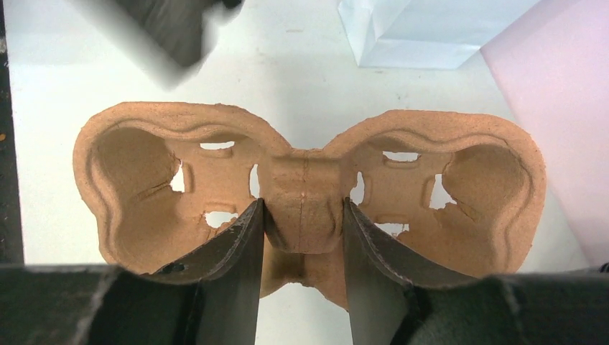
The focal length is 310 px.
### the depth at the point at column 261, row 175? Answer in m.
The camera is 0.147 m from the point at column 261, row 175.

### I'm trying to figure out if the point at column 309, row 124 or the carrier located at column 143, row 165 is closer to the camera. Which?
It looks like the carrier located at column 143, row 165 is nearer.

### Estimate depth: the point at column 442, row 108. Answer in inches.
Roughly 19.6 in.

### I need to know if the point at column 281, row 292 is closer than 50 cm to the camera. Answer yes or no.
yes

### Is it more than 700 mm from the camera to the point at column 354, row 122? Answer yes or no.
no

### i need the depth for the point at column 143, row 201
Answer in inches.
6.4 in.

